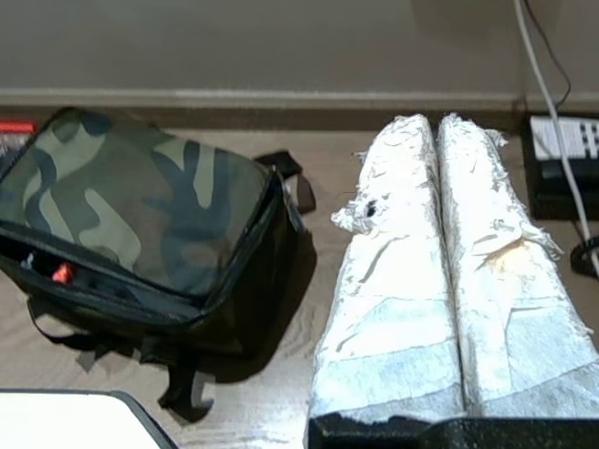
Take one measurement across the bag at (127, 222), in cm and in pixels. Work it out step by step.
Physical size ≈ 36.3 cm
Endpoints: (17, 157), (276, 310)
Size in the image = sqrt((276 - 17)^2 + (310 - 157)^2) = 301 px
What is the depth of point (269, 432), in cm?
69.3
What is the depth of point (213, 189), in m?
0.68
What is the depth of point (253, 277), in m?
0.67
